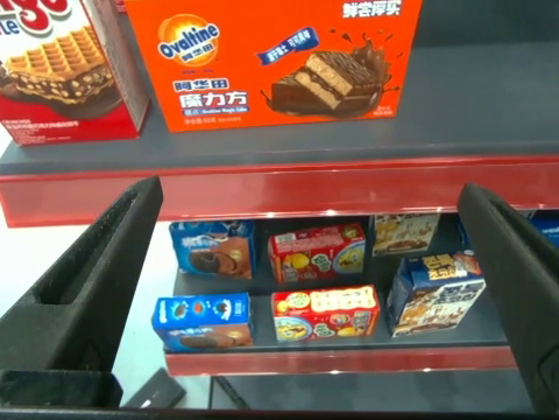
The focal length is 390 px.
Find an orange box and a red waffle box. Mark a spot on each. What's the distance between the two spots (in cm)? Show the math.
Orange box: at (257, 63), depth ≈ 23.8 cm
Red waffle box: at (319, 252), depth ≈ 57.9 cm
Offset across the image ≈ 16.6 cm
Depth offset = 57.9 - 23.8 = 34.1 cm
Total distance = √(offset across the image² + depth offset²) = √(16.6² + 34.1²) = 37.9 cm
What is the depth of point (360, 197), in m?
0.26
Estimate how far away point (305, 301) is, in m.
0.54
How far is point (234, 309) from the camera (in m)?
0.53
